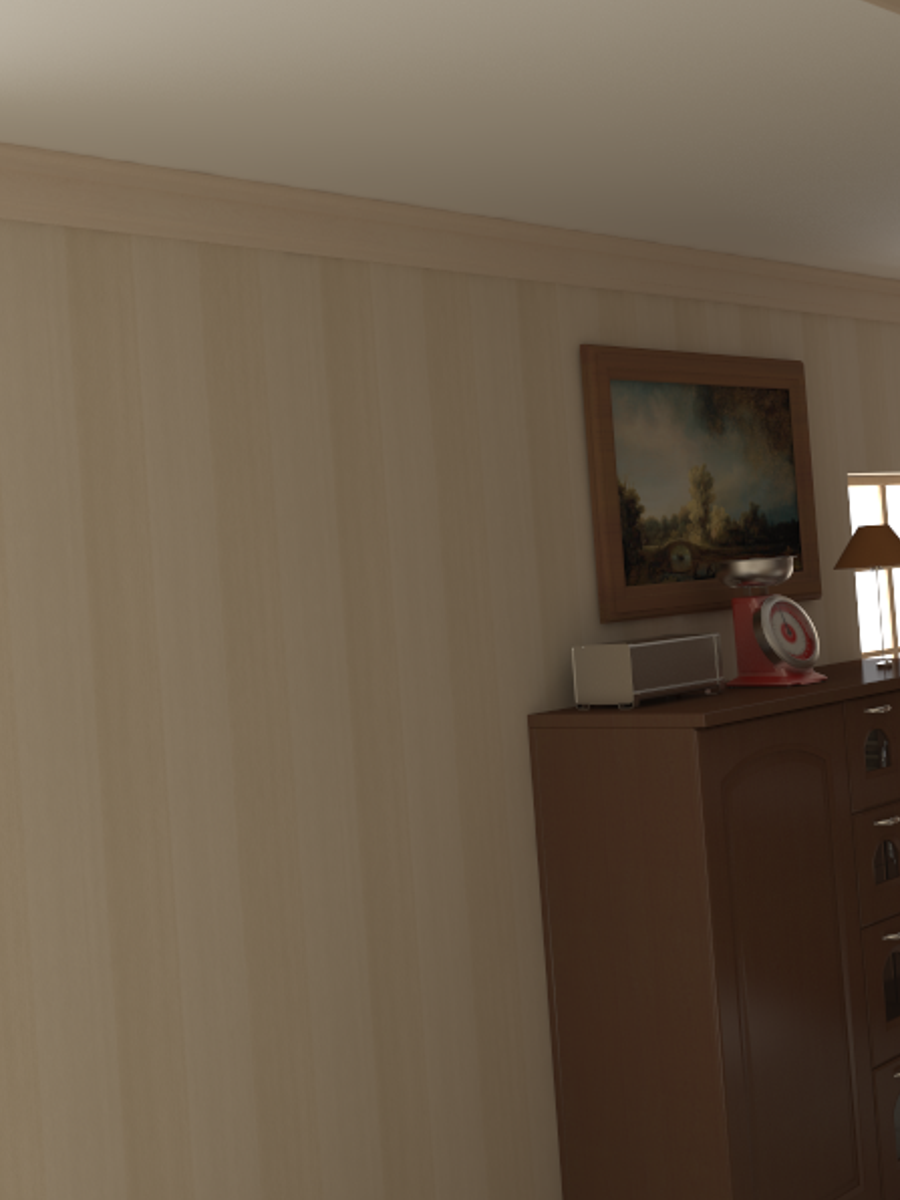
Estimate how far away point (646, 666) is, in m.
4.182
